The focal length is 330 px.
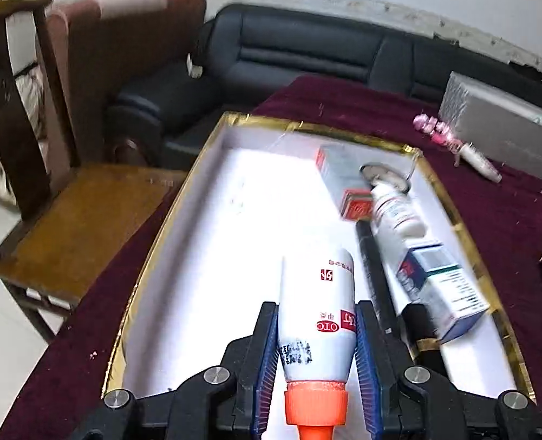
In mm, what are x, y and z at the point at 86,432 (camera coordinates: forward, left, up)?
(55, 44, -47)

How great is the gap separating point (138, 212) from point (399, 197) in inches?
22.77

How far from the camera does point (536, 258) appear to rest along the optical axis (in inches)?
10.85

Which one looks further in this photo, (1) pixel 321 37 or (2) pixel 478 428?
(1) pixel 321 37

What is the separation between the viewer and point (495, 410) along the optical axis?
0.056 m

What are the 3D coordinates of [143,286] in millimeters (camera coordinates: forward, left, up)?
(169, 70, -35)

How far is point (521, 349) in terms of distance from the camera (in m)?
0.189

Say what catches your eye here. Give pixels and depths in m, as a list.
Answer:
- wooden chair (41, 198): 0.668 m
- gold-rimmed white tray (182, 209): 0.231 m
- orange cap (316, 405): 0.086 m

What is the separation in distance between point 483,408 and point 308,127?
320 millimetres

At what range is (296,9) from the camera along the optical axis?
1381 millimetres

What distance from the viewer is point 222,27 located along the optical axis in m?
1.346

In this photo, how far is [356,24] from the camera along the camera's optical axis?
4.191ft

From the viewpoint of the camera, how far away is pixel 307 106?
0.502m

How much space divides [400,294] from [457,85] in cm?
43.5

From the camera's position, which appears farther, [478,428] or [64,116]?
[64,116]

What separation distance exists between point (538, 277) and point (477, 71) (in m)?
1.371

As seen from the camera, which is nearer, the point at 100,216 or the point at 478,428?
the point at 478,428

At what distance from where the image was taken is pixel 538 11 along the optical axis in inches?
40.21
